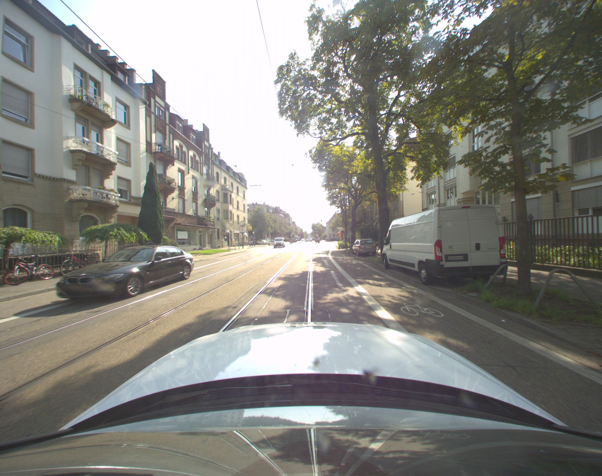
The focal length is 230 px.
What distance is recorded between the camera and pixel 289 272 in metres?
10.2

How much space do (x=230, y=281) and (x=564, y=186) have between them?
1901cm

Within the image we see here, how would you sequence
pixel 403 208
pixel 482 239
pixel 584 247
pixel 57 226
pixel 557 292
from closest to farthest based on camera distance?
pixel 557 292
pixel 482 239
pixel 584 247
pixel 57 226
pixel 403 208

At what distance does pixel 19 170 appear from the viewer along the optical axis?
1353 cm

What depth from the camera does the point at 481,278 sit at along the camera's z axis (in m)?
6.28

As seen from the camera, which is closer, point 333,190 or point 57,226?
point 57,226

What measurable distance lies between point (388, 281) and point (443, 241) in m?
2.26

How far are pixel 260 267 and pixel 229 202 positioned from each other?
35.5 m

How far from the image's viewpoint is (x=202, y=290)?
22.7ft

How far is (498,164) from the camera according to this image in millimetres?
5544

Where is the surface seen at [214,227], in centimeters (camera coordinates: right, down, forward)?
(-1515, -144, 3755)

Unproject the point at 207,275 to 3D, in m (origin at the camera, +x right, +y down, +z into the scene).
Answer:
(-4.39, 1.71, 10.16)

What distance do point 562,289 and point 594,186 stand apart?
1100 cm

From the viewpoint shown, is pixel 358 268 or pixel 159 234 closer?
pixel 358 268

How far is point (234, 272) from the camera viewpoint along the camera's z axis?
1069cm

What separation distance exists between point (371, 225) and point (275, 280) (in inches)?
1371

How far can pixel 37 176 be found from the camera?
46.5 ft

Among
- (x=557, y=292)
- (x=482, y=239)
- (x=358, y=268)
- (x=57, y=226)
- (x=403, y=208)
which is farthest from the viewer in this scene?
(x=403, y=208)

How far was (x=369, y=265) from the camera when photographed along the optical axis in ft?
43.9

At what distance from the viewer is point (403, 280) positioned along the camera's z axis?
834 cm

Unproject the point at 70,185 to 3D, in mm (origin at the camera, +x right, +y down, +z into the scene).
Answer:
(-16489, -3582, 15842)

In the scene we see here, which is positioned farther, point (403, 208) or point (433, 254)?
point (403, 208)

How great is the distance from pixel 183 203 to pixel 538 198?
35.4 meters
